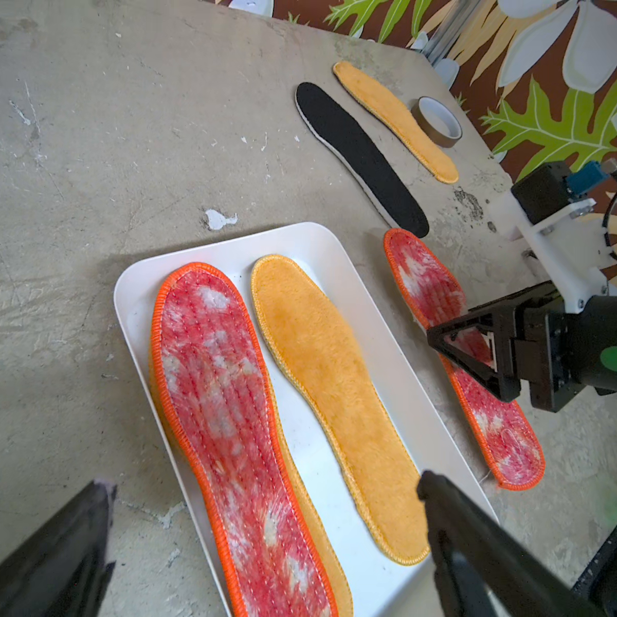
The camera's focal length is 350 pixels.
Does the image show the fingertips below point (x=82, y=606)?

no

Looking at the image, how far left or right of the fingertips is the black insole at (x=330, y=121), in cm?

7.2 to the right

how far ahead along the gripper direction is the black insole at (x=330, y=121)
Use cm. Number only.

42.2

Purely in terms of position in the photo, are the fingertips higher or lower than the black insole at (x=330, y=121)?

lower

